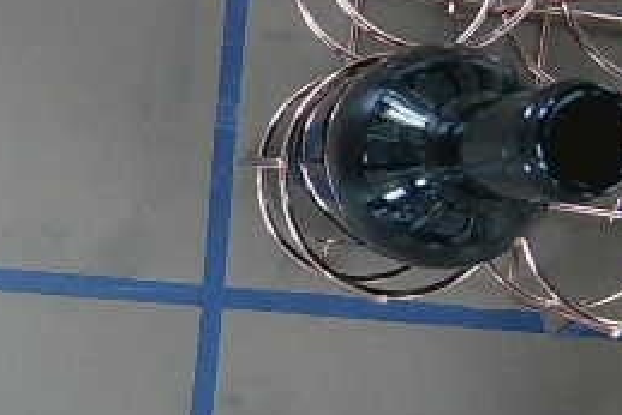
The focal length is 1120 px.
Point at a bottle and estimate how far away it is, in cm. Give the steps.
Pixel: (435, 161)
Opposite edges: (439, 264), (496, 59)
Apparent size = √((496 - 439)² + (264 - 59)²) = 213 px
Actual size ≈ 6.6 cm
Depth = focal length × actual size / apparent size = 1120 × 6.6 / 213 = 34.7 cm
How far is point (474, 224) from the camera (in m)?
0.335
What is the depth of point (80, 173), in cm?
50.2
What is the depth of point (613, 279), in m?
0.515
